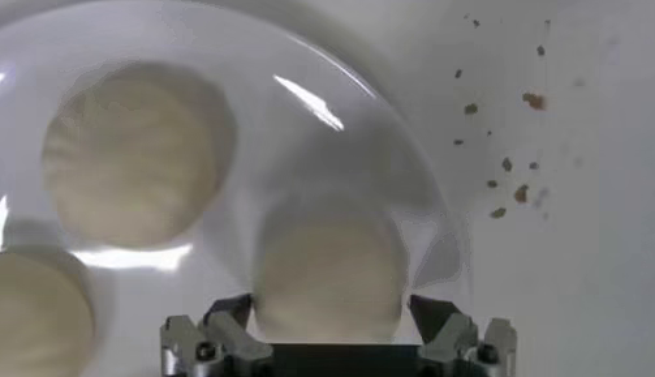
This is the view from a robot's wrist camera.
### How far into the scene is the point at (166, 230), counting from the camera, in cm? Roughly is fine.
Estimated at 21 cm.

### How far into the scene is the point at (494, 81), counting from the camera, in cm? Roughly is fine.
Estimated at 26 cm.

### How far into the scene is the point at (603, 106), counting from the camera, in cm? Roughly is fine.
Estimated at 28 cm.

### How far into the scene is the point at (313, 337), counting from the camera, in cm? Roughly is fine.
Estimated at 23 cm.

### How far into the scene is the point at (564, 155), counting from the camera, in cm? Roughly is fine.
Estimated at 27 cm.

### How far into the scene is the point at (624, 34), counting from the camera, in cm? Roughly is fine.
Estimated at 28 cm.

